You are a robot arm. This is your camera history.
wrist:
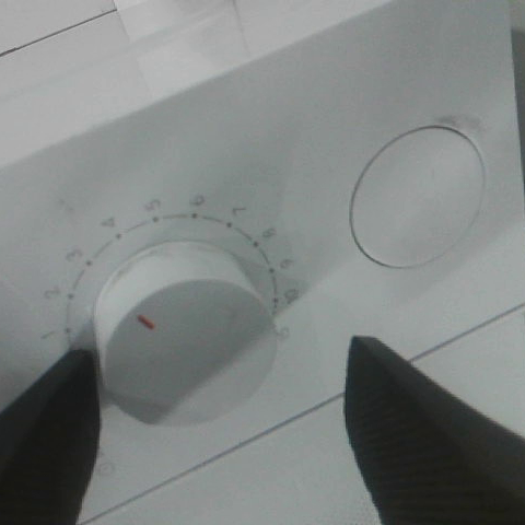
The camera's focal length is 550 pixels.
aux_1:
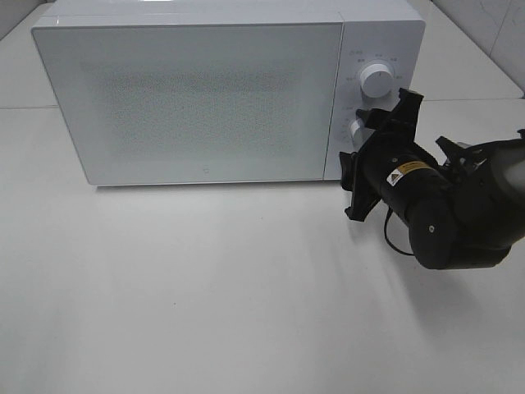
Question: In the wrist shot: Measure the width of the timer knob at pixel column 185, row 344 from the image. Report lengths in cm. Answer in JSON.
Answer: {"value_cm": 3.6}

